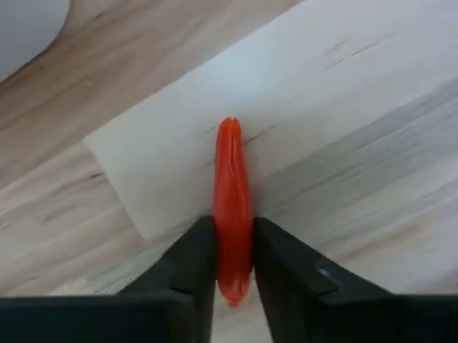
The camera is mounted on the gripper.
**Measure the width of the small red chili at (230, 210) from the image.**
Just about 1.2cm.

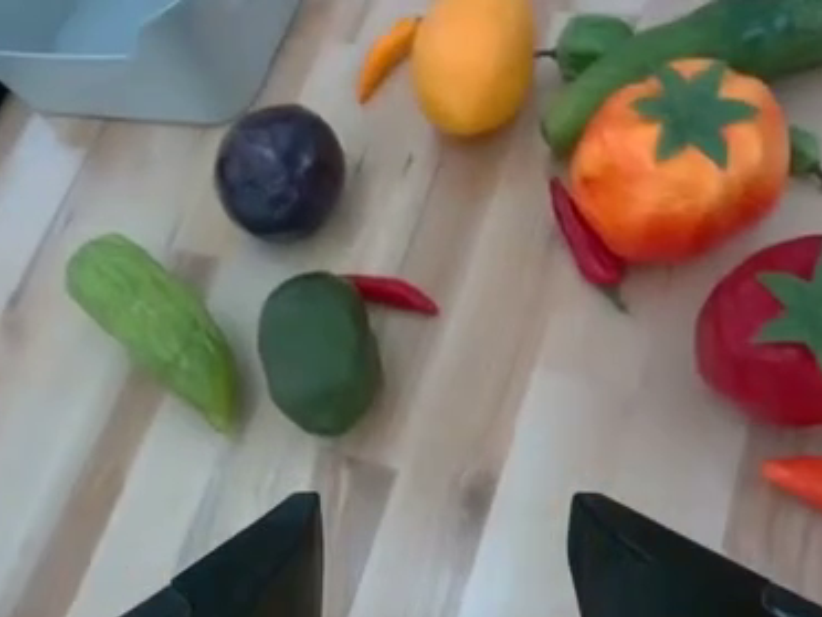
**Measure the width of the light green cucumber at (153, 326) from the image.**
Just about 4.2cm.

